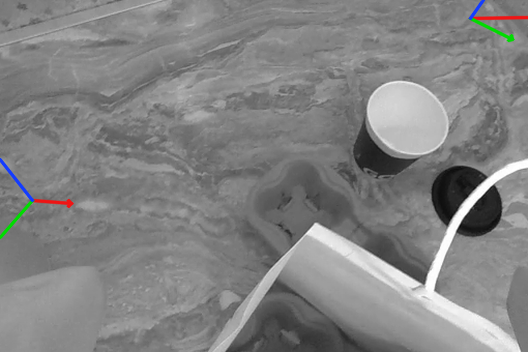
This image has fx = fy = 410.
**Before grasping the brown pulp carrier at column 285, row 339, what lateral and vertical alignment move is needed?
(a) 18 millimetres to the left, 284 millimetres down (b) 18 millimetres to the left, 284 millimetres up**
a

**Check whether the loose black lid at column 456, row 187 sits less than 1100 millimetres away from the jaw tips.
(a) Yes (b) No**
a

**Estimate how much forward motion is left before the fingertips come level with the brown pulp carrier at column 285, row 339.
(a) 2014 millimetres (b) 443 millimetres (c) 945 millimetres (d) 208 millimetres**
d

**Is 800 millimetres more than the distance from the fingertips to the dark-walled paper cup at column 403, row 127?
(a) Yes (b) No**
a

